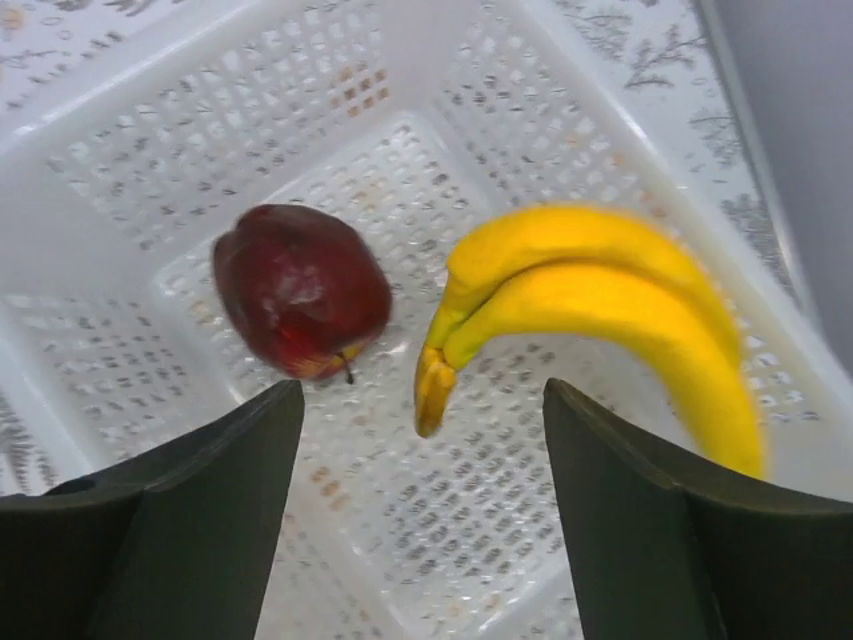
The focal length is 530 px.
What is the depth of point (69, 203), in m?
0.22
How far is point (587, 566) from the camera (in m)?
0.11
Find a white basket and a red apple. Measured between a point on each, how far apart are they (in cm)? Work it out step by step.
White basket: pixel (416, 119), depth ≈ 32.4 cm
Red apple: pixel (303, 290), depth ≈ 22.6 cm
Difference across the image ≈ 12.2 cm
Depth difference = 32.4 - 22.6 = 9.8 cm
Total distance = sqrt(difference across the image^2 + depth difference^2) = sqrt(12.2^2 + 9.8^2) = 15.6 cm
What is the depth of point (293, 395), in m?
0.14
